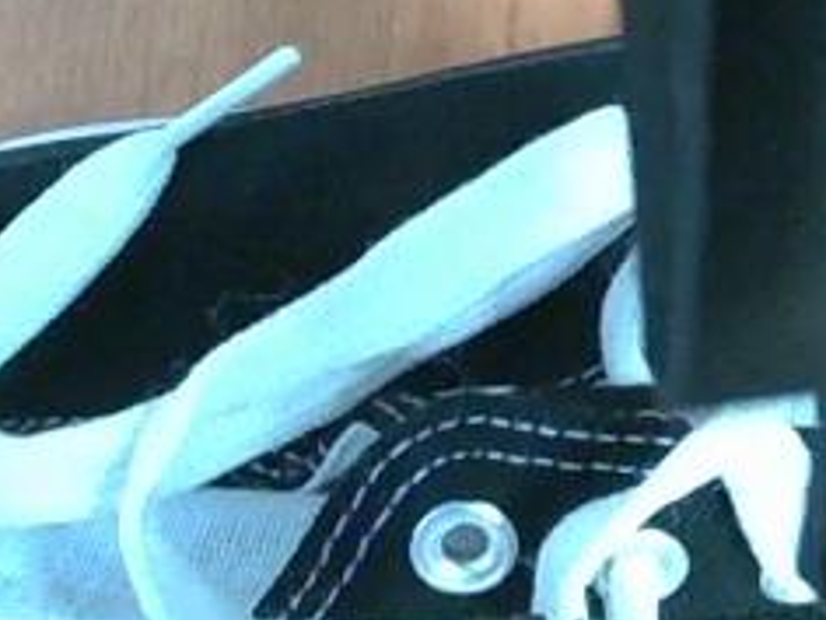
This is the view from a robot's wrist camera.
Would tapping the shoe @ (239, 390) from the right move it closer to the middle of the image? no
Consider two statements: the shoe is to the right of the metal eyelet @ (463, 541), and the shoe is to the left of the metal eyelet. Which statement fails, the first claim or the second claim? the first claim
Treated as a south-up map, would the metal eyelet lie to the south of the shoe? no
Which is safer from a crop that removes the top part of the photo, the metal eyelet or the shoe? the metal eyelet
